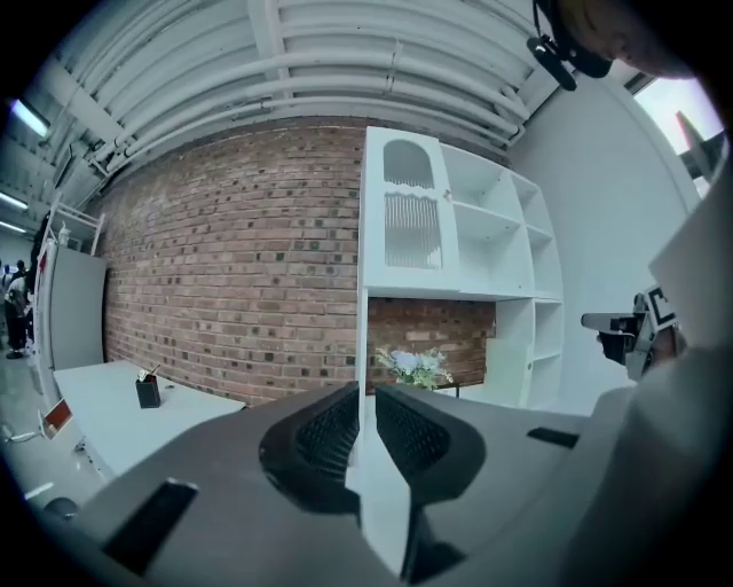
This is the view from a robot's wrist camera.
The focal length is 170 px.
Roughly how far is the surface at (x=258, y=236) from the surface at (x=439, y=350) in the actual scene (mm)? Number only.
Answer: 1120
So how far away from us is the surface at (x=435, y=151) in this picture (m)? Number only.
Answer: 0.569
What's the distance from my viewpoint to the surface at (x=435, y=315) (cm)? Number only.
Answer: 85.4
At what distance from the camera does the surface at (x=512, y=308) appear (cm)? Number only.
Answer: 68.5
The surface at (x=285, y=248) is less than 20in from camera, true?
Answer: No
